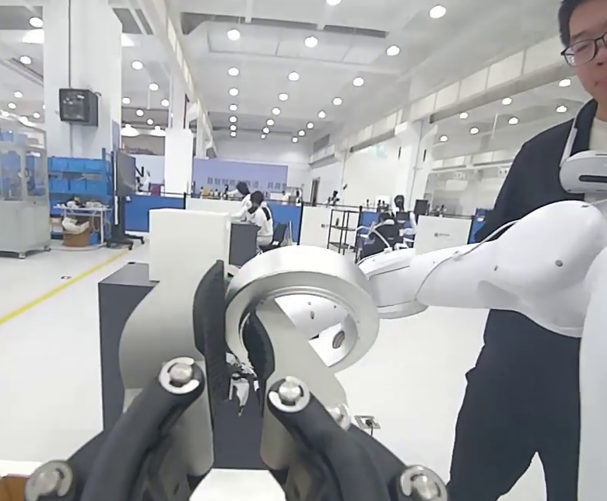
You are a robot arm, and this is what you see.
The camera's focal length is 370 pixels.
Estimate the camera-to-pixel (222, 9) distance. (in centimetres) About 662 cm.
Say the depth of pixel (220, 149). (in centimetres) About 787 cm.
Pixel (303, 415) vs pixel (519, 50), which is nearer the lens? Pixel (303, 415).
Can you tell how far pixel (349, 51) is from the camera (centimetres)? About 760 cm.
